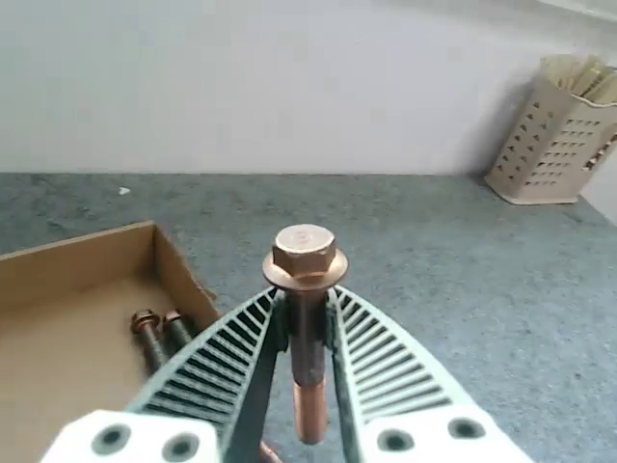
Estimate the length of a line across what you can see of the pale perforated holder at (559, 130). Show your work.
Real size ≈ 16.1 cm
Edge pixels: (527, 204), (583, 98)
Size in pixels = √((583 − 527)² + (204 − 98)²) = 120 px
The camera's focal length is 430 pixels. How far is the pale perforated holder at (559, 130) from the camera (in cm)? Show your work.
Distance = focal length × real size / size in pixels = 430 × 16.1 / 120 = 57.7 cm
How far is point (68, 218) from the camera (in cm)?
39.0
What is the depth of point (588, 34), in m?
0.566
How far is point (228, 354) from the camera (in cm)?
10.4
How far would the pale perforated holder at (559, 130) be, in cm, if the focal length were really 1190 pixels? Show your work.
Distance = focal length × real size / size in pixels = 1190 × 16.1 / 120 = 159.7 cm
